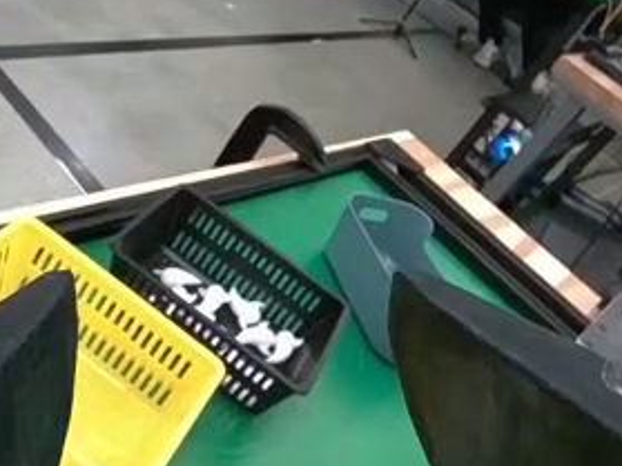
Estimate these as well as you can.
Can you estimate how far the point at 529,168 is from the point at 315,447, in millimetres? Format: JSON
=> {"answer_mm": 2136}
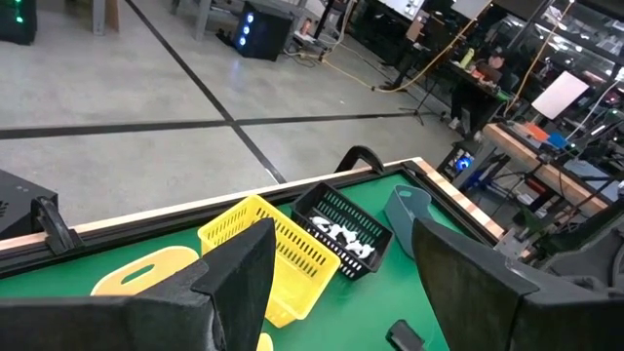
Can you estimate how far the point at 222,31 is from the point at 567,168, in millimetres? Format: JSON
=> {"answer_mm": 3231}
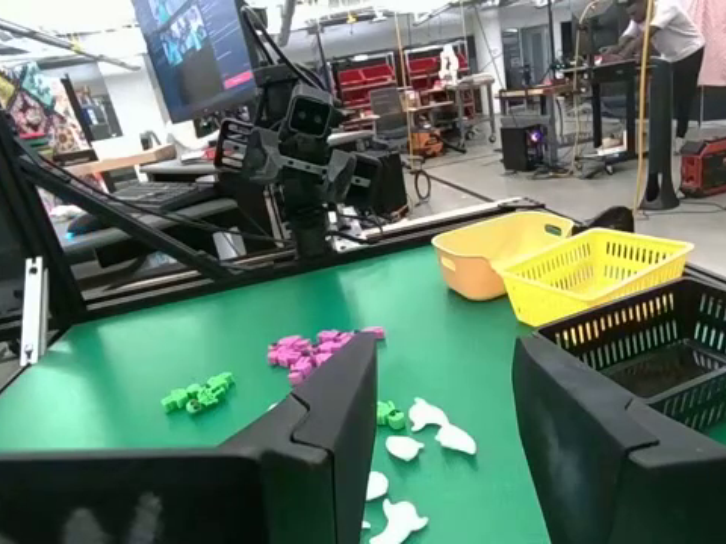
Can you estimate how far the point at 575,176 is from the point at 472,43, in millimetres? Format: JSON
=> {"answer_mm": 1665}
